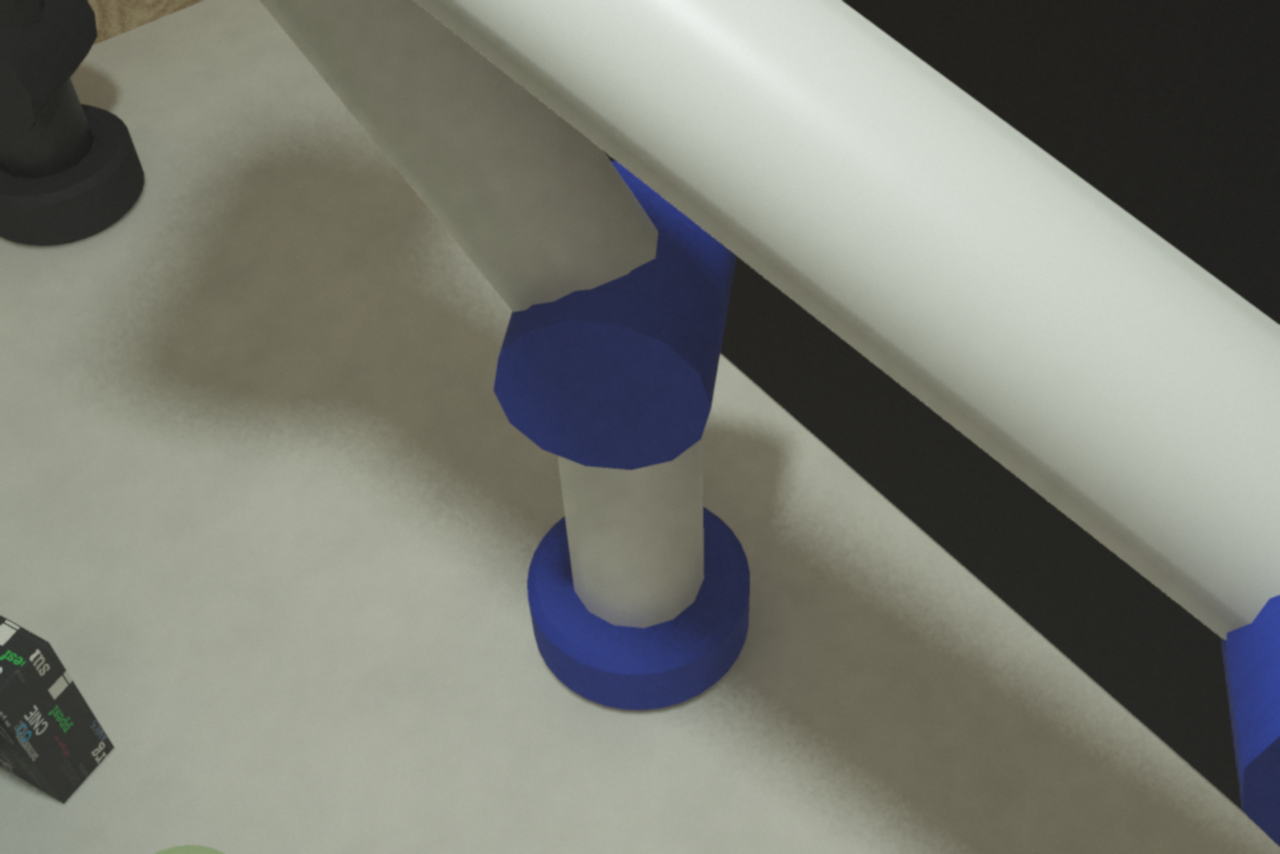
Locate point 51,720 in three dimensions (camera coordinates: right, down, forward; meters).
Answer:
(-0.222, 0.111, 0.553)

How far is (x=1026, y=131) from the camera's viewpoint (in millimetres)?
1790

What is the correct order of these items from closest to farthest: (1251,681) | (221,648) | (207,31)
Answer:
(1251,681), (221,648), (207,31)

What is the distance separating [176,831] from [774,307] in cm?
112.4

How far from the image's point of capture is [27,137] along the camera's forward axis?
0.77 meters

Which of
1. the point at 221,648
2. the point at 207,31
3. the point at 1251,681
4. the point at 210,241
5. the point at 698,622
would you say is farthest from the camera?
the point at 207,31

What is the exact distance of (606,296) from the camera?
446mm

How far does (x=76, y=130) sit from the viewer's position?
30.86 inches

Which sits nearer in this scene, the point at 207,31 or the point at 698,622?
the point at 698,622

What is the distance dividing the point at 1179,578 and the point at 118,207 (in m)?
0.67

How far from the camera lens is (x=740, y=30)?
27.9 cm

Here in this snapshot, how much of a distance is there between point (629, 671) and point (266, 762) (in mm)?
152

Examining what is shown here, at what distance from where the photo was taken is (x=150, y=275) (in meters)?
0.78

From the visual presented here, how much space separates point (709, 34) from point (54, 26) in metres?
0.57

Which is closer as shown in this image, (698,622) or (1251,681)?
(1251,681)

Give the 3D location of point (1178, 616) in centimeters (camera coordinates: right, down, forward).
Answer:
(48.6, 17.1, 132.2)

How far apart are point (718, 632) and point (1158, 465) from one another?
0.33 metres

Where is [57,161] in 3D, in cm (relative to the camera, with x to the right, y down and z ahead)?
(-31.1, -14.2, 78.2)

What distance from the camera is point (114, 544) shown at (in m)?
0.66

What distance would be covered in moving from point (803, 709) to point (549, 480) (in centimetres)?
16.4

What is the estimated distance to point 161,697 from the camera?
609 mm

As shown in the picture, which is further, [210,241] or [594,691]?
[210,241]

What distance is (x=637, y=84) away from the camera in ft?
0.94
